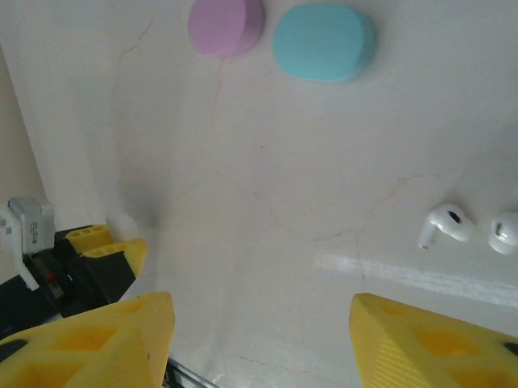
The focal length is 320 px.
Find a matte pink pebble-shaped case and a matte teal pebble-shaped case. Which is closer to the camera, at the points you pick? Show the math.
Matte pink pebble-shaped case: at (225, 24), depth: about 21.5 cm
Matte teal pebble-shaped case: at (324, 42), depth: about 17.5 cm
Depths: 17.5 < 21.5
Closer to the camera: matte teal pebble-shaped case
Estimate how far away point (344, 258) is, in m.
0.231
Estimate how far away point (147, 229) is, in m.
0.408
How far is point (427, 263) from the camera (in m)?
0.194
